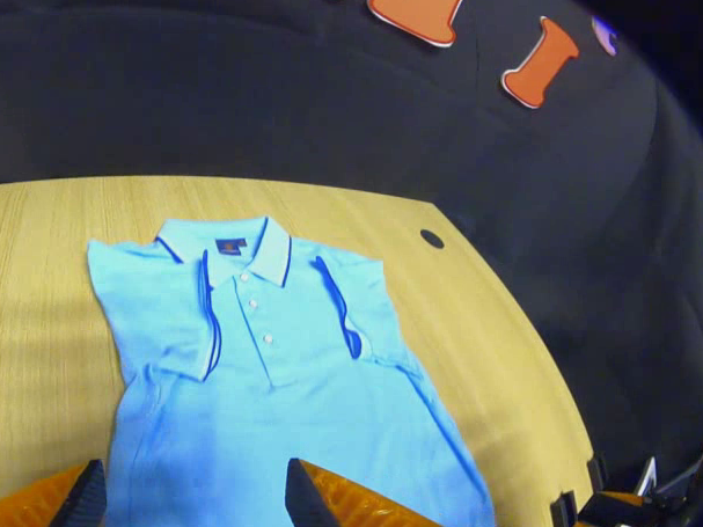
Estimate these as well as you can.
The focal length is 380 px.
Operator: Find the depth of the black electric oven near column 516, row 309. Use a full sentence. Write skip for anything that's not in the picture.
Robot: skip
Operator: Give a pixel on the shirt, and its distance along the optical axis in mm. Write skip for anything that's not in the picture.
Robot: column 256, row 414, 287 millimetres
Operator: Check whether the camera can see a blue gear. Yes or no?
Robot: No.
